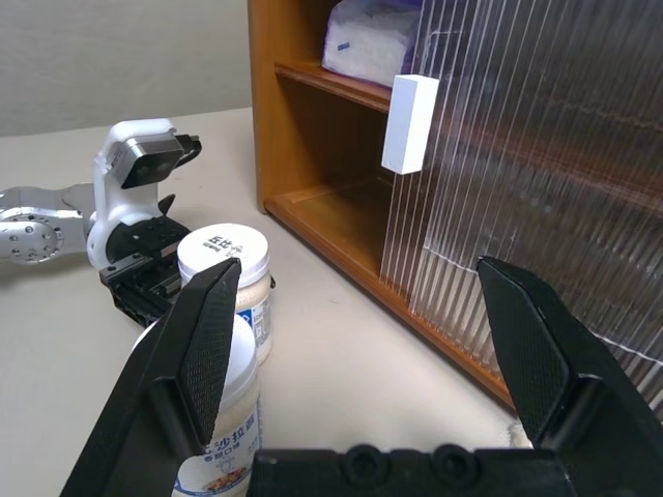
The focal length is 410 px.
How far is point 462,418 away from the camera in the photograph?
26.5cm

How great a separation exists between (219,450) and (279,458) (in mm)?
141

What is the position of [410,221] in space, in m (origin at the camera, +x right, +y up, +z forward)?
(0.059, 0.019, 0.286)

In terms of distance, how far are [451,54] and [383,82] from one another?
0.088 metres

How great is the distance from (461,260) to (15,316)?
331 mm

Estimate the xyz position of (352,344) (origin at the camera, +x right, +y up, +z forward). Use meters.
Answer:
(0.020, -0.073, 0.311)

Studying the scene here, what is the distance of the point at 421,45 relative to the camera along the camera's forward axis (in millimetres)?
234

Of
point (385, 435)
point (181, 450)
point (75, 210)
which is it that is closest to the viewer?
point (181, 450)

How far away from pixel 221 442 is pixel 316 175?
324 mm

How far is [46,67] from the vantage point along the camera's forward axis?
0.822m

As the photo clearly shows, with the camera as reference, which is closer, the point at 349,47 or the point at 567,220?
the point at 567,220

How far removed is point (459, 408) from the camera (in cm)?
27.1

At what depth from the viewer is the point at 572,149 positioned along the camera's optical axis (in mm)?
190

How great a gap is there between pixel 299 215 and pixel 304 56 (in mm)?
150

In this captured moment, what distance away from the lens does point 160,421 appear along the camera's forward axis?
0.221ft

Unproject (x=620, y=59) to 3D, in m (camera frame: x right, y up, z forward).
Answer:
(0.120, 0.077, 0.166)

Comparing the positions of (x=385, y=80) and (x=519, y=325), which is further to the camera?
(x=385, y=80)

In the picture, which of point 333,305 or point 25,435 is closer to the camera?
point 25,435

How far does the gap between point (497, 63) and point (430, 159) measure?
0.225 ft

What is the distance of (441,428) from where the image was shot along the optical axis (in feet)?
0.853

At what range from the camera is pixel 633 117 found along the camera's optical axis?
16.9cm

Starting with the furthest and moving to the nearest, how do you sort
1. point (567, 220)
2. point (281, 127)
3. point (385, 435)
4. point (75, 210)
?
point (281, 127)
point (75, 210)
point (385, 435)
point (567, 220)

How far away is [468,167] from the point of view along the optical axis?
0.773ft
